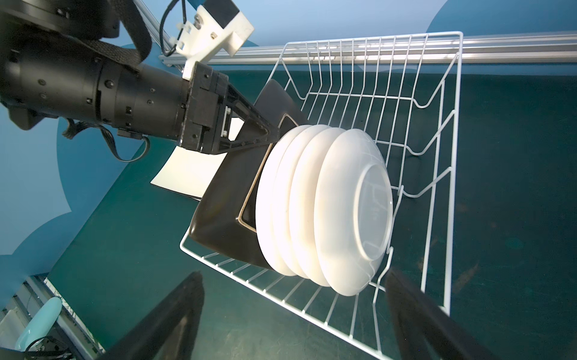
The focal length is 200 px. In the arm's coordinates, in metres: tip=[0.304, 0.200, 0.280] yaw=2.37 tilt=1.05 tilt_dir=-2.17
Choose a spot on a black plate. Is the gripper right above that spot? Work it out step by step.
Black plate: pixel (224, 199)
Where the gripper would land: (338, 292)
Error right in the image ≈ -0.090 m
Error up in the image ≈ 0.077 m
Image right, in the arm's axes = (cos(yaw), sin(yaw)) = (cos(2.37), sin(2.37)) = (-0.717, 0.697)
Image up, in the arm's axes = (-sin(yaw), cos(yaw)) = (-0.697, -0.717)
Move = error right × image right + error up × image up = -0.090 × (-0.717, 0.697) + 0.077 × (-0.697, -0.717) = (0.011, -0.118) m
Target = tip + move = (0.304, 0.200) + (0.011, -0.118) = (0.315, 0.082) m
Length of the move = √(0.011² + (-0.118)²) = 0.119 m
Lined up (within 0.02 m)? 0.119 ≥ 0.02, so no
